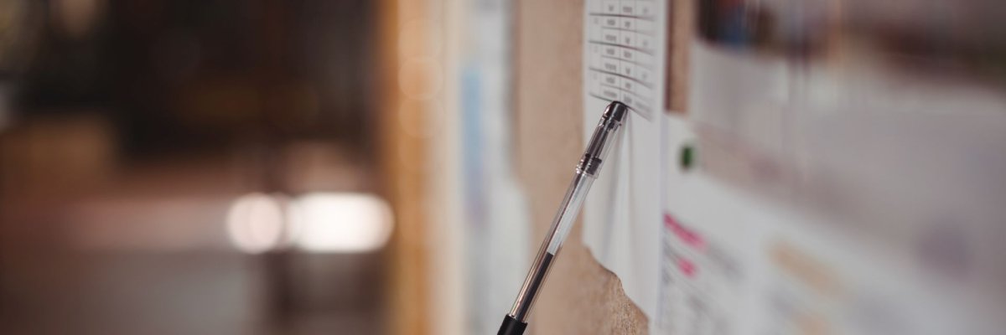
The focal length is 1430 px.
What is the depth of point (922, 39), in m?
0.572
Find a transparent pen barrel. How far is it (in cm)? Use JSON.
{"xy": [552, 244], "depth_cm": 67.5}
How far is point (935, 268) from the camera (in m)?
0.572
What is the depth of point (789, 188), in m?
0.592
